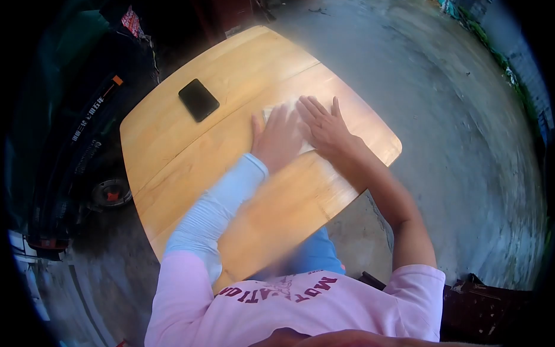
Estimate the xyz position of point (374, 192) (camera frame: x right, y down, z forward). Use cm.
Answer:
(19.5, 3.8, 32.7)

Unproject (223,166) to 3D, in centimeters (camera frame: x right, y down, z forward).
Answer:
(-12.2, -1.6, 40.2)

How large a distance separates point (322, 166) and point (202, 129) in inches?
12.19

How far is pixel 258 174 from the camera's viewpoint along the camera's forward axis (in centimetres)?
33.9

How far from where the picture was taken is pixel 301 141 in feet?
1.244

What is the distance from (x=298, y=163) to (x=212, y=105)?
27.7 cm

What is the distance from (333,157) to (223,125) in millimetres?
271

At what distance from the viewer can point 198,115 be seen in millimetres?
438

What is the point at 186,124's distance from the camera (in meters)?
0.441

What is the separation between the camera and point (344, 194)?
1.189 feet

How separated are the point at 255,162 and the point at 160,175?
281mm

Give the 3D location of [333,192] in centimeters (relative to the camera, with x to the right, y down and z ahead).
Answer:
(11.5, 3.9, 36.4)

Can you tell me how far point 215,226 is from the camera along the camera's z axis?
0.305m

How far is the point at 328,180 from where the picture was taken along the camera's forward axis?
36.6 cm

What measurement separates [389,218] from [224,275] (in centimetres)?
37.0

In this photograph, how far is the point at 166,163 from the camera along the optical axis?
0.418m

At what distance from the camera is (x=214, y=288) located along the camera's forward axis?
0.319 m

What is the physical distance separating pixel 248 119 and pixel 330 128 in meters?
0.194
